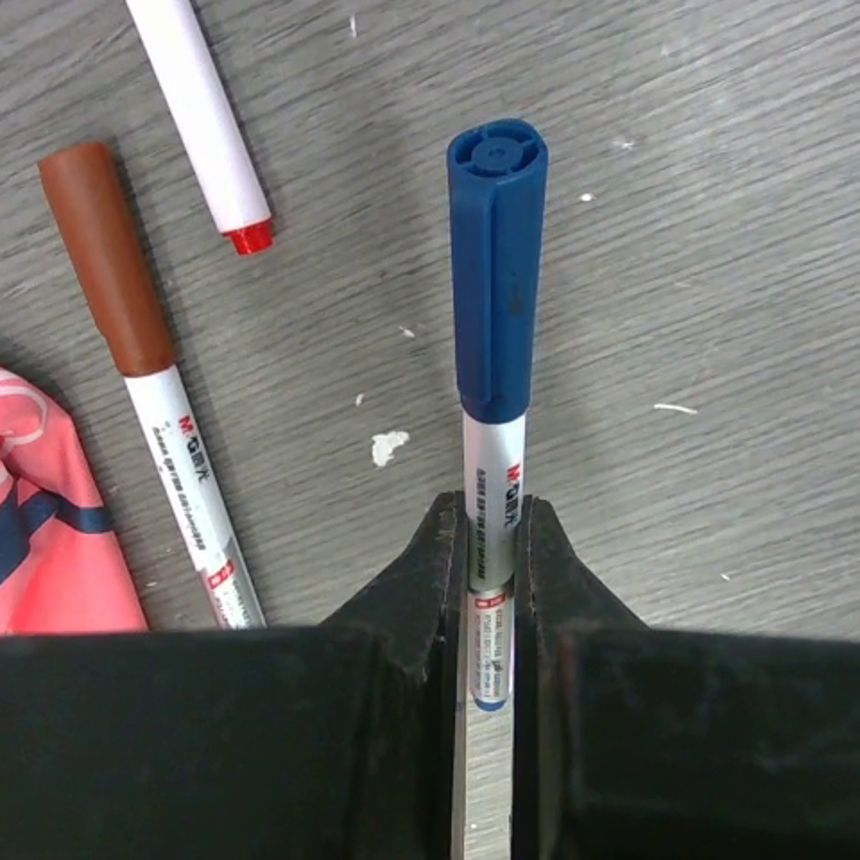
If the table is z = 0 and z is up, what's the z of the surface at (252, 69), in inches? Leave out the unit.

0.0

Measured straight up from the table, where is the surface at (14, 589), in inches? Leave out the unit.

1.0

